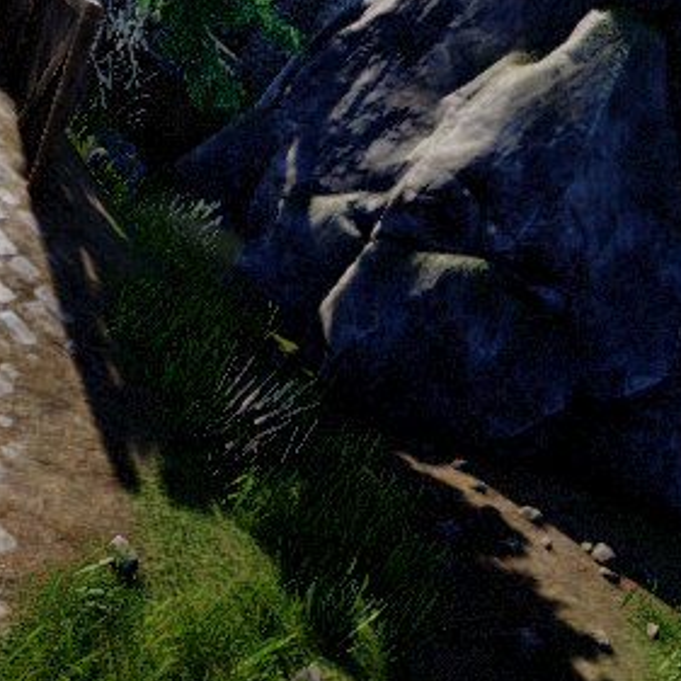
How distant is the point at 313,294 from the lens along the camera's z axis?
37.2ft

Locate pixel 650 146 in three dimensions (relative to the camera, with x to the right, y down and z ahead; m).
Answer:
(4.31, -2.64, 10.64)

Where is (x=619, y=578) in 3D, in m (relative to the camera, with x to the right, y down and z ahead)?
(3.01, 2.57, 8.07)

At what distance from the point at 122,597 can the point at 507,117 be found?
830cm

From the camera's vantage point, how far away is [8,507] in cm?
494

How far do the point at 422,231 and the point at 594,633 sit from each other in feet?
18.8

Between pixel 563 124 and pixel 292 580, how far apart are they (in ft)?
24.4

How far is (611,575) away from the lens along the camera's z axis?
26.4ft

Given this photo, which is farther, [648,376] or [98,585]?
[648,376]

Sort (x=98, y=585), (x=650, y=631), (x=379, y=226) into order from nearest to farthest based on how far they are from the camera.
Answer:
(x=98, y=585), (x=650, y=631), (x=379, y=226)

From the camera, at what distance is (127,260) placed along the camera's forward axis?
9.07 metres

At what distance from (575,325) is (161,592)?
6.86 m

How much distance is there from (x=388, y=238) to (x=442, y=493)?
12.7 feet

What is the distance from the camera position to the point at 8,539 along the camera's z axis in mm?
4735

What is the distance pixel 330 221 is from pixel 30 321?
5648 millimetres

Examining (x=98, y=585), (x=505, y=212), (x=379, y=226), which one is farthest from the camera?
(x=379, y=226)

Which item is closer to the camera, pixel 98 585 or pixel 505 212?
pixel 98 585

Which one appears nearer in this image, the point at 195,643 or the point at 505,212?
the point at 195,643

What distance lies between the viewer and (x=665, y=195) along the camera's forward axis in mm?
10687

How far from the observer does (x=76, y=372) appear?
656 cm

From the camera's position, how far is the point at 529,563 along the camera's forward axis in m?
7.81

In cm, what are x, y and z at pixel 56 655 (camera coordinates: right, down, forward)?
(-156, 177, 431)

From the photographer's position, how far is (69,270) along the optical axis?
7.57 metres
